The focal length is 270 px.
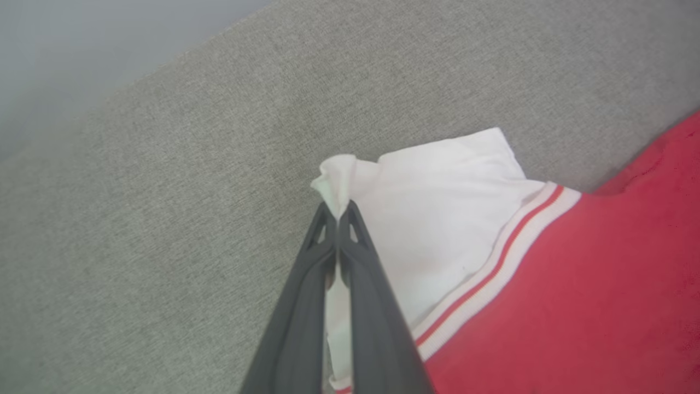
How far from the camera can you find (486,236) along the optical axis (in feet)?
0.509

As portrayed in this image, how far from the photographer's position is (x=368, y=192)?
160mm

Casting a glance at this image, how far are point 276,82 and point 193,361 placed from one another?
17.4 centimetres

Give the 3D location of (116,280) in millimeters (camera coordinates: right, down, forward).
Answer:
(-138, 55, 152)

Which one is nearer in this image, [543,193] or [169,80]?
[543,193]

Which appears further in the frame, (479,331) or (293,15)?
(293,15)

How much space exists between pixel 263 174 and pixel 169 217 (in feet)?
0.203

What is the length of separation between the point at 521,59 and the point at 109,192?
0.281 meters

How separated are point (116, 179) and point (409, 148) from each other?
18.5cm

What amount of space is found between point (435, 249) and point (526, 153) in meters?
0.084

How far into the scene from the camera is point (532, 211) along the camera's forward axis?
0.509 feet

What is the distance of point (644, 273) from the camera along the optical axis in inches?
6.17

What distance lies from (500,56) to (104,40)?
35.8cm

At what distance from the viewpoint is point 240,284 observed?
15.1cm

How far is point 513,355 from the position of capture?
0.148 m

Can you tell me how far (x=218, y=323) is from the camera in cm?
14.8

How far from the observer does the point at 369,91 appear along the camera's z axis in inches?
6.75

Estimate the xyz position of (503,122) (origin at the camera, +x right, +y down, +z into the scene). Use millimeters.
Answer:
(98, -41, 167)

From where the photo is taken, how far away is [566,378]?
14.9cm

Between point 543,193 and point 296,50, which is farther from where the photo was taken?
point 296,50

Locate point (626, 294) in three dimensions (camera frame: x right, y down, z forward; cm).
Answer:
(17.1, 6.6, 15.5)
